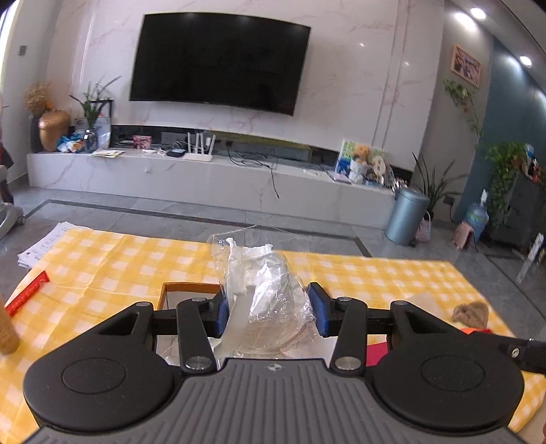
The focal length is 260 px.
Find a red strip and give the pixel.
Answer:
[27,295]

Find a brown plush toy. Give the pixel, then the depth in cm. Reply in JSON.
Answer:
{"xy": [473, 313], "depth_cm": 39.5}

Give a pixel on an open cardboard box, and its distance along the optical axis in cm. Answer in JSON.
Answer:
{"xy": [177, 290], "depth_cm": 28.2}

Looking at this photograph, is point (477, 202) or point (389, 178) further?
point (477, 202)

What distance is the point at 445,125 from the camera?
5.894 feet

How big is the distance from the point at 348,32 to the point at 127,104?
1.728 meters

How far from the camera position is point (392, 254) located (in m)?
1.570

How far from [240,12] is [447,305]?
1989 millimetres

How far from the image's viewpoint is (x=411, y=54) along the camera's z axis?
4.835 feet

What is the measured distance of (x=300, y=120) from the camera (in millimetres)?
1719

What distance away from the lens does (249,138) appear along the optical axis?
5.764ft

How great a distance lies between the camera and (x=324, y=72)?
5.115ft

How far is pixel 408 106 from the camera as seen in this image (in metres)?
1.692

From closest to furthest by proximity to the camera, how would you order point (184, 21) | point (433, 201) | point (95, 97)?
1. point (184, 21)
2. point (95, 97)
3. point (433, 201)

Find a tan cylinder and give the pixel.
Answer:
(7, 331)

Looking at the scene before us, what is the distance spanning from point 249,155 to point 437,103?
170.8cm

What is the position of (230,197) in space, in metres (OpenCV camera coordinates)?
(-0.289, -0.209, 1.684)

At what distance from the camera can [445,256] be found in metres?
1.715

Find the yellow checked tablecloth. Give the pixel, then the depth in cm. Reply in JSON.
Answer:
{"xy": [102, 266], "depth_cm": 41.6}

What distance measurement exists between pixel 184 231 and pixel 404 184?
1674 mm

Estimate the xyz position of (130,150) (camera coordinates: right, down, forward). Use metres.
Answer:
(-1.064, -0.586, 1.616)

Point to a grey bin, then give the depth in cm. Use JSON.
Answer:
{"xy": [406, 215], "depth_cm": 165.5}

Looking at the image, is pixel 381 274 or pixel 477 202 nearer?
pixel 381 274
